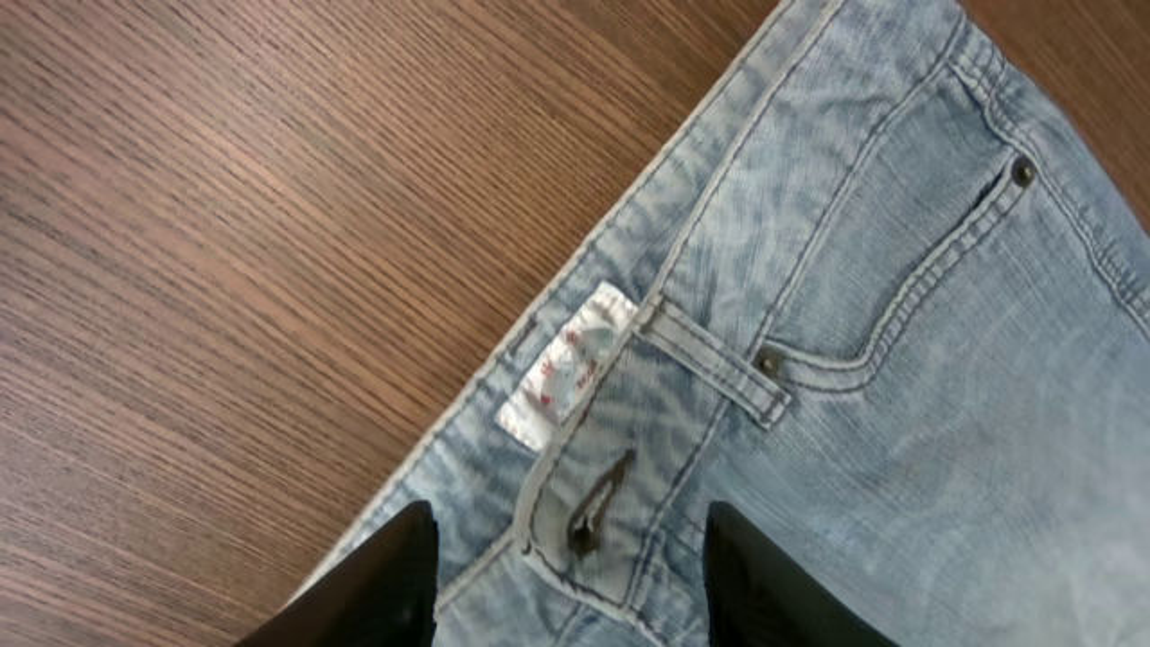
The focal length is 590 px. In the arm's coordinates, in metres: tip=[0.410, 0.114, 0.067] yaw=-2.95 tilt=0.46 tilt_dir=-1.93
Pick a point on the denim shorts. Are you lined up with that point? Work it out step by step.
Denim shorts: at (872, 250)
Going straight down, the gripper lands at: (505, 421)
Error right in the image ≈ 0.125 m
Error up in the image ≈ 0.053 m
Image right, in the arm's axes = (cos(yaw), sin(yaw)) = (cos(-2.95), sin(-2.95)) = (-0.982, -0.190)
Image up, in the arm's axes = (-sin(yaw), cos(yaw)) = (0.190, -0.982)
Move = error right × image right + error up × image up = 0.125 × (-0.982, -0.190) + 0.053 × (0.190, -0.982) = (-0.113, -0.076) m
Goal = tip + move = (0.410, 0.114) + (-0.113, -0.076) = (0.297, 0.038) m
Distance to move = √((-0.113)² + (-0.076)²) = 0.136 m
Lined up (within 0.02 m)? 0.136 ≥ 0.02, so no
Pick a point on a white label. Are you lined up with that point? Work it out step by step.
White label: at (545, 398)
Going straight down, the gripper lands at: (505, 421)
Error right in the image ≈ 0.013 m
Error up in the image ≈ 0.007 m
Image right, in the arm's axes = (cos(yaw), sin(yaw)) = (cos(-2.95), sin(-2.95)) = (-0.982, -0.190)
Image up, in the arm's axes = (-sin(yaw), cos(yaw)) = (0.190, -0.982)
Move = error right × image right + error up × image up = 0.013 × (-0.982, -0.190) + 0.007 × (0.190, -0.982) = (-0.011, -0.009) m
Goal = tip + move = (0.410, 0.114) + (-0.011, -0.009) = (0.399, 0.105) m
Distance to move = √((-0.011)² + (-0.009)²) = 0.014 m
Lined up (within 0.02 m)? 0.014 < 0.02, so yes
